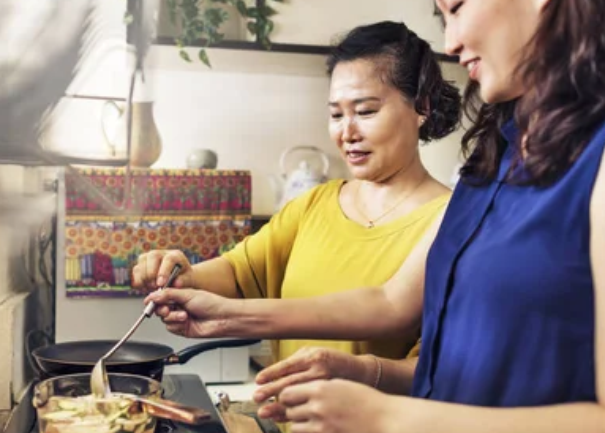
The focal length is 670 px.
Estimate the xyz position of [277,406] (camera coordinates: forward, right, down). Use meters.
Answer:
(0.72, -0.03, 0.20)

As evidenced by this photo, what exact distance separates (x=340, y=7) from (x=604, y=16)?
126 centimetres

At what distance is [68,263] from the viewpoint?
1.45 meters

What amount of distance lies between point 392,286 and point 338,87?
0.41 m

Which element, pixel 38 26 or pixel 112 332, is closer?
pixel 38 26

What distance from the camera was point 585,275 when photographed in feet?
2.12

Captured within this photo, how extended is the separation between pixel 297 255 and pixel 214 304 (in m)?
0.29

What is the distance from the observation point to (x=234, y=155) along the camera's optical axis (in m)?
1.99

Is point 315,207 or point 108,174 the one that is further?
point 315,207

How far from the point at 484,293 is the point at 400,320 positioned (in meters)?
0.36

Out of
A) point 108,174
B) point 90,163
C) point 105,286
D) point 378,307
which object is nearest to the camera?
point 90,163

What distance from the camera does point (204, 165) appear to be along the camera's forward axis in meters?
1.72

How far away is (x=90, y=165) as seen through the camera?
0.64 metres

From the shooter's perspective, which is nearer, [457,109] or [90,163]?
[90,163]

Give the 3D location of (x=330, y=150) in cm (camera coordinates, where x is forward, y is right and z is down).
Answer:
(210, 9, -20)

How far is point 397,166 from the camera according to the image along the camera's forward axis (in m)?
1.27

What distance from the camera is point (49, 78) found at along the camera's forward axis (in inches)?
20.7

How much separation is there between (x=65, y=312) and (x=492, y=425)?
1176 millimetres

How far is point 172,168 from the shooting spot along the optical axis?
1.66m

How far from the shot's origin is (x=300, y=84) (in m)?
2.07

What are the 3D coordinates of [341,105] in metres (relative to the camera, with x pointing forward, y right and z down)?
(1.26, 0.07, -0.21)

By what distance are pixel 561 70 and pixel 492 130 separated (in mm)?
217

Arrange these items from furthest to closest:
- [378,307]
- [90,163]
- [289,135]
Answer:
[289,135] > [378,307] > [90,163]
